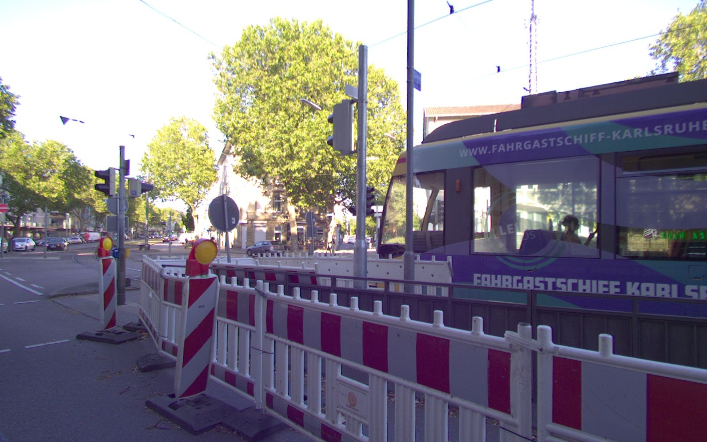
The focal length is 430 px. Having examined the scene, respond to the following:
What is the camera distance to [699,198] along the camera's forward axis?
4.83m

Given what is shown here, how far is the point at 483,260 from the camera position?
239 inches

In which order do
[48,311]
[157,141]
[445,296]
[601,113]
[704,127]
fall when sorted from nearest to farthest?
[704,127]
[601,113]
[445,296]
[48,311]
[157,141]

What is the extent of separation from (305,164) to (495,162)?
30.0 metres

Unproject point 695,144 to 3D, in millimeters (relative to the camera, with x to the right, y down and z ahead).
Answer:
(3740, -814, 4874)

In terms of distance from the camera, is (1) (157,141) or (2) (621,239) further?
(1) (157,141)

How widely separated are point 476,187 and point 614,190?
11.1 ft

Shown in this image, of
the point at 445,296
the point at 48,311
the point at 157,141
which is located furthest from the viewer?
the point at 157,141

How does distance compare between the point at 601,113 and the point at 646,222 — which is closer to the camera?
the point at 646,222

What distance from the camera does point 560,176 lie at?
5.58 m

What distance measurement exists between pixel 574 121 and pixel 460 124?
1593mm

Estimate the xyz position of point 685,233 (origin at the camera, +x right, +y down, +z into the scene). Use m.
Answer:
(3.67, 0.13, 4.91)

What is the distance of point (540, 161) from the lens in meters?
5.76

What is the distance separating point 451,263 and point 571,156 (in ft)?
6.54

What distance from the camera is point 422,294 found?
5963 millimetres

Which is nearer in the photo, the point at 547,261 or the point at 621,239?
the point at 621,239

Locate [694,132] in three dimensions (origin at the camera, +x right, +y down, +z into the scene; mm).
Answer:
(3761, -952, 4913)

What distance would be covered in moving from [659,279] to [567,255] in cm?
95

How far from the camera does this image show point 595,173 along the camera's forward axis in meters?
5.37

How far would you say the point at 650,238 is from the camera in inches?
208

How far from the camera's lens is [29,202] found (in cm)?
6562

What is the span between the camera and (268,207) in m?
53.0

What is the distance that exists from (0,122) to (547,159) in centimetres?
4267
